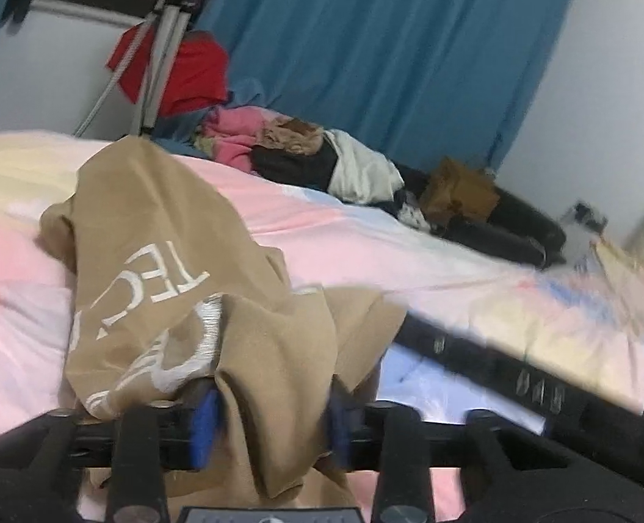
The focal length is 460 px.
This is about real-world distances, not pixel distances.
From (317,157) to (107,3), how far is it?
1.021 m

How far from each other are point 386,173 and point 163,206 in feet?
3.686

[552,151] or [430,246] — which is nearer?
[430,246]

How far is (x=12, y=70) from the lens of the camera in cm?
129.6

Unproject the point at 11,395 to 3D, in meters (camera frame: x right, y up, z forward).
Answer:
(-0.189, -0.082, 0.224)

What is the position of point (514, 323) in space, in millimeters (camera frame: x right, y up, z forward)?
(339, -105, 743)

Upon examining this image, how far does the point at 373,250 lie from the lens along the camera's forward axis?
68.5cm

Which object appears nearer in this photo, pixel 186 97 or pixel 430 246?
pixel 430 246

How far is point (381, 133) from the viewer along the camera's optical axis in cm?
191.7

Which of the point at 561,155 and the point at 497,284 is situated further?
the point at 561,155

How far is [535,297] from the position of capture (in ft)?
3.047

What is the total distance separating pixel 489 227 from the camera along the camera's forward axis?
1.509 metres

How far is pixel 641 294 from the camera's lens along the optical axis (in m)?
1.248

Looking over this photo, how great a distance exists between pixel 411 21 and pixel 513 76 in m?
0.650

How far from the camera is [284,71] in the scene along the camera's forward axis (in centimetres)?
163.4

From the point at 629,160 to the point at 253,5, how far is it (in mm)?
1626

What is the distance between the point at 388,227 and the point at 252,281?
525 millimetres

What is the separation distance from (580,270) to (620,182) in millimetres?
519

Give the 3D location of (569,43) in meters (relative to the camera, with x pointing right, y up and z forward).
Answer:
(1.287, 1.101, 1.871)

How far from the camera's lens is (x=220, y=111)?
1439 mm

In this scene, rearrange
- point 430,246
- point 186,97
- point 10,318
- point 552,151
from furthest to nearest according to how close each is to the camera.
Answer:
point 552,151 > point 186,97 > point 430,246 > point 10,318

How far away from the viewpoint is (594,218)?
1.681 m

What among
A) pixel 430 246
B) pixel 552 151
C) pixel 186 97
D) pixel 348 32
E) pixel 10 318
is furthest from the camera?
pixel 552 151
